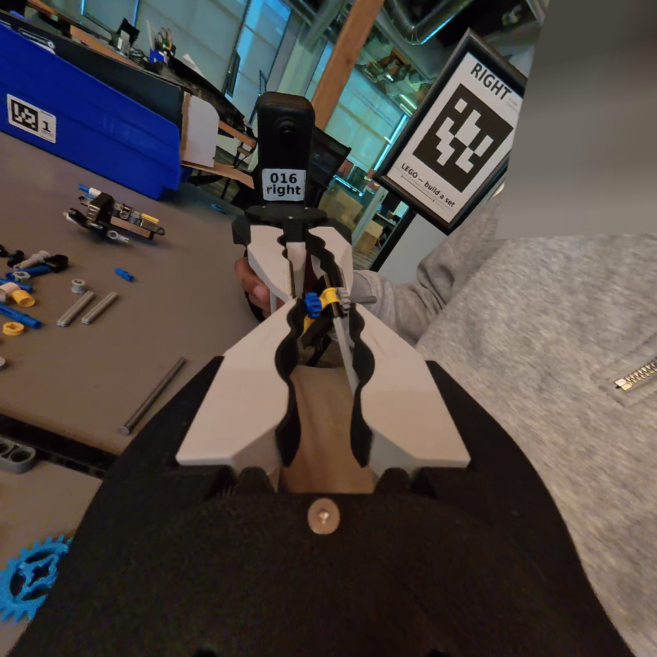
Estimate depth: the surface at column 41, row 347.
I'd estimate 15.3 cm.
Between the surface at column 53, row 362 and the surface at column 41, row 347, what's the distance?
Looks like 1.3 cm.
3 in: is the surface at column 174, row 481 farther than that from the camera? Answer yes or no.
No
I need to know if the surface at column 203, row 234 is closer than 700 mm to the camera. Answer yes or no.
Yes
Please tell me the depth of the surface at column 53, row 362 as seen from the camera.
It's about 15.0 cm away.
